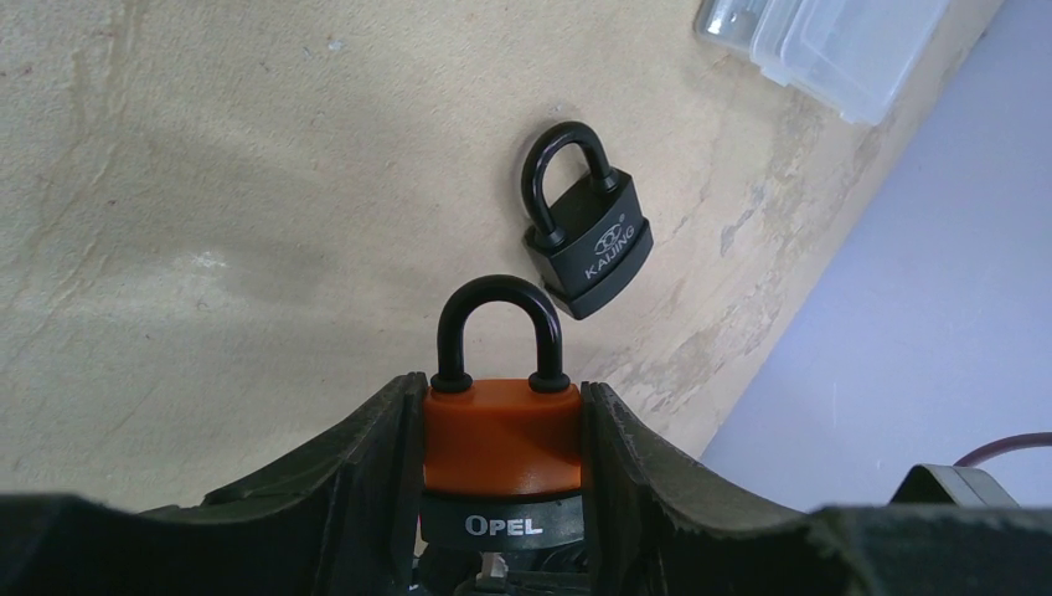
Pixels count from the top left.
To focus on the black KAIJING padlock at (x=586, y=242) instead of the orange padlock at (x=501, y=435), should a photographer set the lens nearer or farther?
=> Farther
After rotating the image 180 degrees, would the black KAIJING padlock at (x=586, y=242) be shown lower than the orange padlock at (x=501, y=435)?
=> Yes
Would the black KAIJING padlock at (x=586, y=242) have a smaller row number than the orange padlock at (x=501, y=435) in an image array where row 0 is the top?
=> Yes
